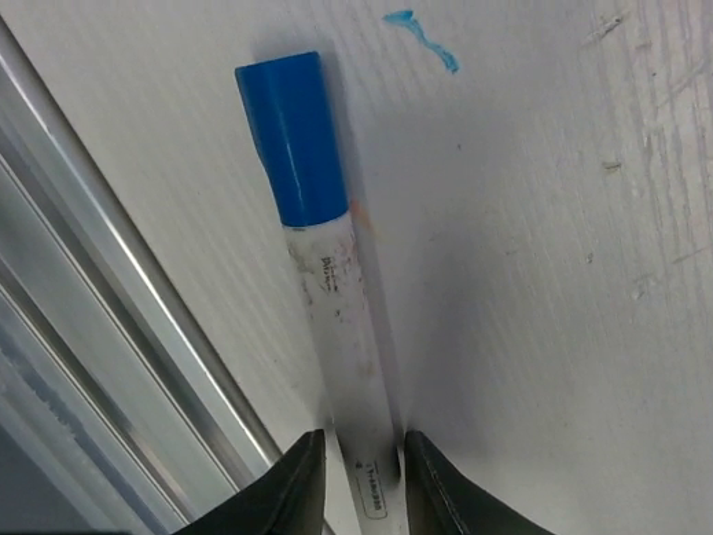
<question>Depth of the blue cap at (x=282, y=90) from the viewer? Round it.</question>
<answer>Roughly 10cm.</answer>
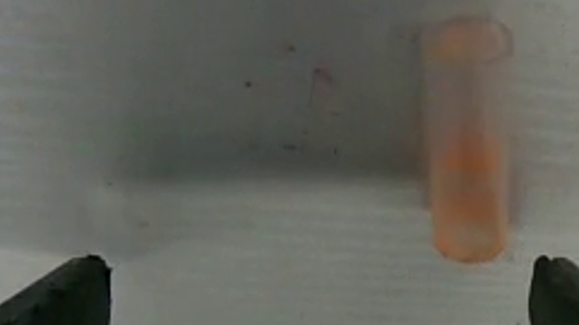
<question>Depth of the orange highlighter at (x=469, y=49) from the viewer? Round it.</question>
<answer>Roughly 14cm.</answer>
